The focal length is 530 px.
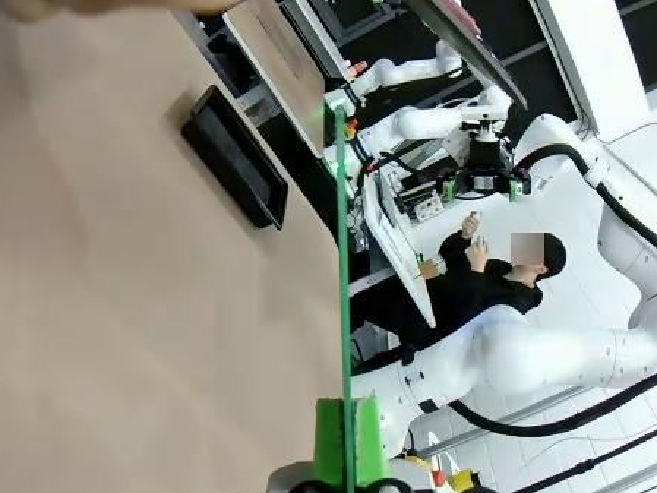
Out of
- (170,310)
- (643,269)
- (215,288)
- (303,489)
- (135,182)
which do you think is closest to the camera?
(303,489)

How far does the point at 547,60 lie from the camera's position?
4408 mm

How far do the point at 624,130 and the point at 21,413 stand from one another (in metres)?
5.252

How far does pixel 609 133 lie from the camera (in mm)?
4431

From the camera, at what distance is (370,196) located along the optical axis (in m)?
2.147

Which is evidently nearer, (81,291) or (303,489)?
(303,489)

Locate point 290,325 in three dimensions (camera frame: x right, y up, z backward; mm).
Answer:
(-46, -94, -628)

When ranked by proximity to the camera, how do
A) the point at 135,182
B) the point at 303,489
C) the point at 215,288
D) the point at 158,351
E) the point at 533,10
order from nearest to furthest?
the point at 303,489, the point at 158,351, the point at 135,182, the point at 215,288, the point at 533,10

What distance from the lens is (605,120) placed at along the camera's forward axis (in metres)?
4.381

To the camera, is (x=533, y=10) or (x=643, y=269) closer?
(x=643, y=269)

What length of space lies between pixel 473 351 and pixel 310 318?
0.333m

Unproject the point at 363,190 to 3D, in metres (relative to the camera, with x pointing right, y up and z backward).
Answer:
(0.139, 0.223, -2.112)

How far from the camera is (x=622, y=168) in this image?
13.060ft

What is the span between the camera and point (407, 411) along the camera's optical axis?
90.8 cm

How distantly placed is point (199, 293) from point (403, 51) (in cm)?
439.9

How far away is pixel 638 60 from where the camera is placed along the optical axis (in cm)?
426.0

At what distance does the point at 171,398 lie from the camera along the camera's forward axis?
37.6cm

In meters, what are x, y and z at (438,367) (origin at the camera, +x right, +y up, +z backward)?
(0.191, -0.211, -0.893)

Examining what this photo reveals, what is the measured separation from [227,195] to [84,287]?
314 mm

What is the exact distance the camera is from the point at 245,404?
0.460 metres

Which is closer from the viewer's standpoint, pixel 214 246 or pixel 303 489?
pixel 303 489

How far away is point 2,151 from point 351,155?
5.440 feet

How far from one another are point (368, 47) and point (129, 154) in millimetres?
4291
